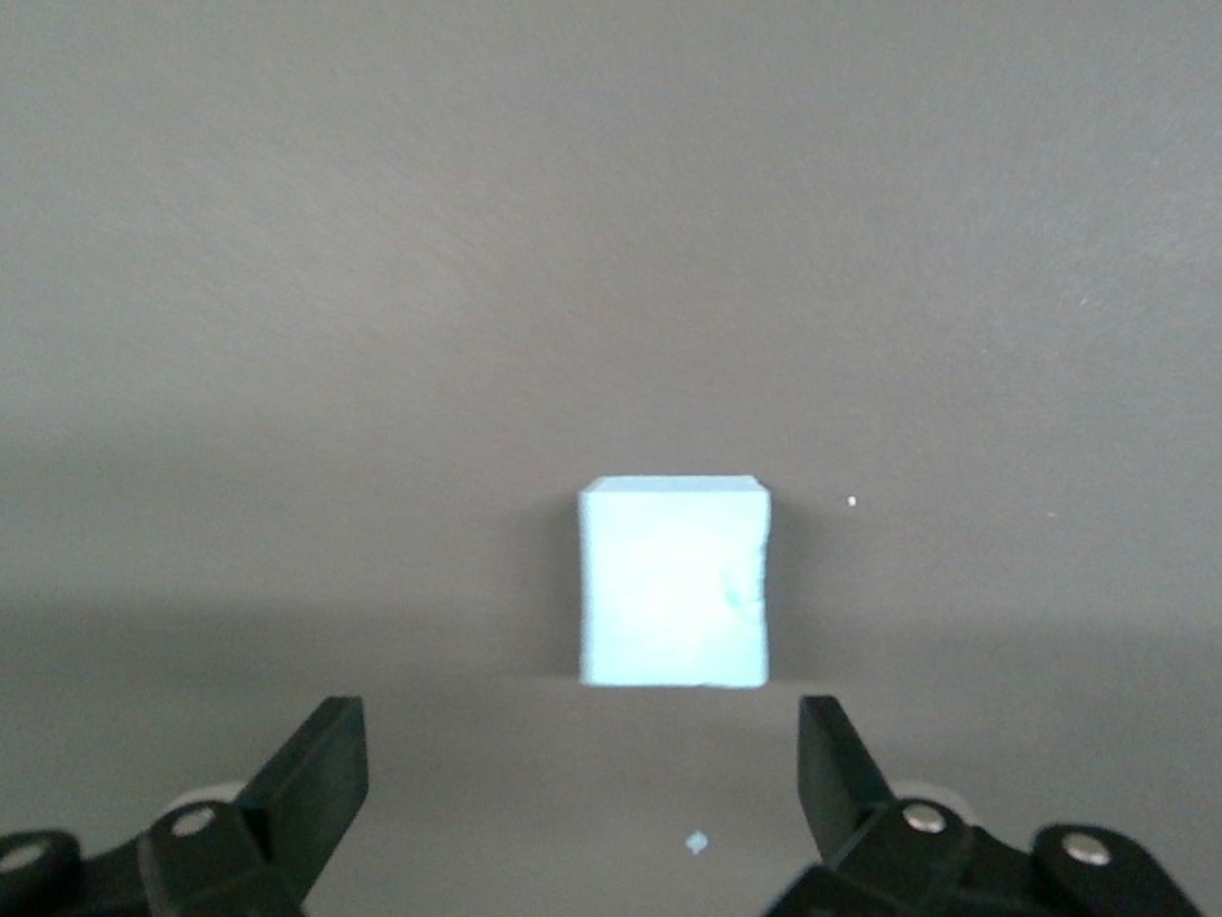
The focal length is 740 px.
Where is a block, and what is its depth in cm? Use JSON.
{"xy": [674, 581], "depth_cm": 23.5}
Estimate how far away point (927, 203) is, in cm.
27.8
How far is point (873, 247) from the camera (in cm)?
28.0
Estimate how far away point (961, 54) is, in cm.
27.4
